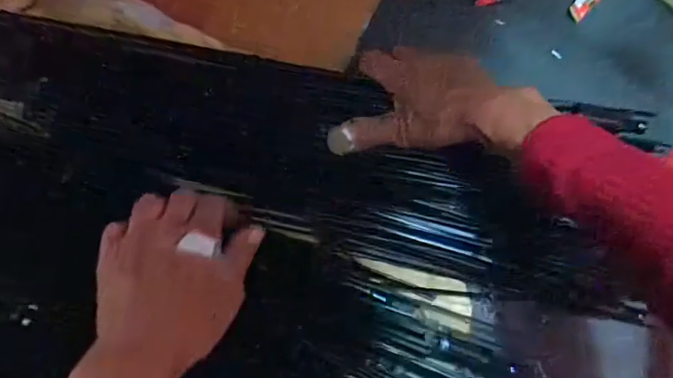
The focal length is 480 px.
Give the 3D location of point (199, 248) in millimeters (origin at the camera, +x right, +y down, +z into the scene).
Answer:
(-90, 39, 333)

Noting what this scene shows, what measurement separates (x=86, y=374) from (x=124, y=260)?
7.5cm

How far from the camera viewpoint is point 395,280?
443mm

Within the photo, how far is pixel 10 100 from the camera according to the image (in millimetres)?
435

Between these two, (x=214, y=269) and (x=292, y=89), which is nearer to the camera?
(x=214, y=269)

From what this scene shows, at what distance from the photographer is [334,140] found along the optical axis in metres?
0.385

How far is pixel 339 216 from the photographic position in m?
0.463

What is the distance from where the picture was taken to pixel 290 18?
21.35 inches

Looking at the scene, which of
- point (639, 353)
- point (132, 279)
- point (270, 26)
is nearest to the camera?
point (132, 279)

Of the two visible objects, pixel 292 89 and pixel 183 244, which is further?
pixel 292 89

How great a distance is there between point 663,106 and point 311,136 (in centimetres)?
34.0

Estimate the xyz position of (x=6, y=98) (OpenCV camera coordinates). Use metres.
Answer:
(-0.276, -0.077, 0.437)

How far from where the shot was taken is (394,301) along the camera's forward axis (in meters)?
0.445

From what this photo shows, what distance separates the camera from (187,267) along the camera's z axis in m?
0.324

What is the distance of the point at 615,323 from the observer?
0.432 meters

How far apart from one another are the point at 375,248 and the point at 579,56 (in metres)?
0.282

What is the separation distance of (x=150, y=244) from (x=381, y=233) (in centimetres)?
20.4

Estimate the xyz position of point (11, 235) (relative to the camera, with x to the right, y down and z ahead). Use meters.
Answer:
(-0.272, 0.039, 0.439)

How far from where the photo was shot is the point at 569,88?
0.460 m

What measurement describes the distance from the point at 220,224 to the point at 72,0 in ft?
0.825

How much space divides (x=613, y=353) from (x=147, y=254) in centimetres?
40.5

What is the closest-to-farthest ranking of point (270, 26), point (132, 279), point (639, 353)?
1. point (132, 279)
2. point (639, 353)
3. point (270, 26)
